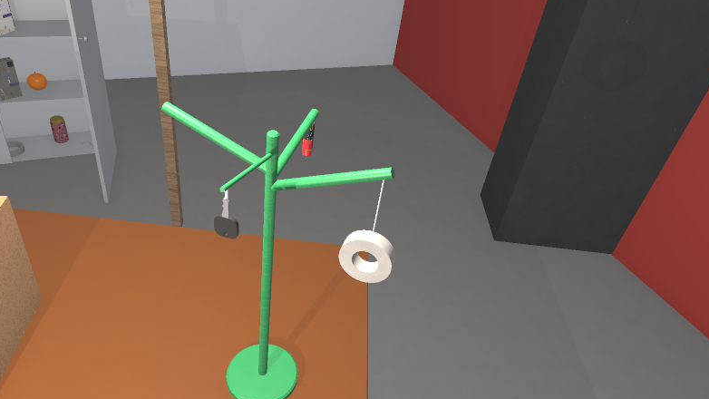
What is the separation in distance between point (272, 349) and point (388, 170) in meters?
0.454

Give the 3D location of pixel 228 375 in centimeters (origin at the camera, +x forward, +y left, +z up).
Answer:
(79.8, 19.7, -27.5)

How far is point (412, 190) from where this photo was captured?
2.617 m

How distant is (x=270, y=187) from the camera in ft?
1.926

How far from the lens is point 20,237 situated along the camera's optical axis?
798 millimetres

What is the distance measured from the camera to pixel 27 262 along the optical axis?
82.6 centimetres

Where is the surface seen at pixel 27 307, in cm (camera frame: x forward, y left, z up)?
(83.4, 53.2, -17.6)

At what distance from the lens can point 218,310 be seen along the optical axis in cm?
91.3

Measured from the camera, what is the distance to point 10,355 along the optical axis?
78.6 cm

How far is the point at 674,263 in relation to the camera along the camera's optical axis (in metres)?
2.138

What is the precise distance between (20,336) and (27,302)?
5.4 cm

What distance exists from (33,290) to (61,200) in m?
1.543

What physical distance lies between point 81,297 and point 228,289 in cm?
24.9

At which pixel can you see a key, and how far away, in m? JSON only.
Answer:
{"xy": [226, 222], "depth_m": 0.497}

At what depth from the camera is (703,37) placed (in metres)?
1.789
